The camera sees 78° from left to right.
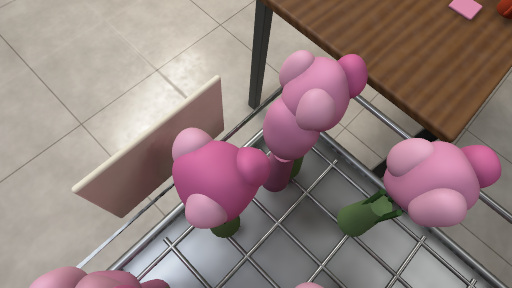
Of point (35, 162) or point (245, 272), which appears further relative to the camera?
point (35, 162)

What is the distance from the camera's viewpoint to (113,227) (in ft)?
4.867

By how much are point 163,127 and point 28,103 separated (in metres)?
1.595

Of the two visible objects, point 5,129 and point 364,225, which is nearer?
point 364,225

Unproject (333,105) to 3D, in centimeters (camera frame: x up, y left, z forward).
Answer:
(6.4, -12.9, 53.0)

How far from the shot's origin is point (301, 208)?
94.6cm

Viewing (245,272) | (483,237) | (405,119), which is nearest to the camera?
(245,272)

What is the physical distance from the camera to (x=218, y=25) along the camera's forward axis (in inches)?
78.60

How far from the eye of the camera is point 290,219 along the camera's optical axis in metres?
0.931

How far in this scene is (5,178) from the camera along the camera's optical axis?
1542 millimetres

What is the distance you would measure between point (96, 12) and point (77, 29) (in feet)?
0.538

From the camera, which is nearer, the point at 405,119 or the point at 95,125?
the point at 95,125

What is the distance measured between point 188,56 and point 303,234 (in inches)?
53.47

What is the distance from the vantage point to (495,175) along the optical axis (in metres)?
0.478

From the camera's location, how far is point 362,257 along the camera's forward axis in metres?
0.901

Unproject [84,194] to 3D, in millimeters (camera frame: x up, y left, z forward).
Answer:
(-78, 265, 492)

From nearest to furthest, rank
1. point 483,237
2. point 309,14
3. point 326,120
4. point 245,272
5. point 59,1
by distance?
point 326,120, point 245,272, point 309,14, point 483,237, point 59,1

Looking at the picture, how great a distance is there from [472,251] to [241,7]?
1887mm

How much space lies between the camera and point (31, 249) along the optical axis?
1.425 metres

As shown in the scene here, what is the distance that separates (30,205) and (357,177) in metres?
1.480

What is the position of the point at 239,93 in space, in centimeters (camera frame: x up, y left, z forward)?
(28.7, 9.4, 181.1)

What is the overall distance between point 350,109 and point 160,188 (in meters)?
1.119

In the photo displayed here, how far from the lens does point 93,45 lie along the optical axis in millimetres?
1879
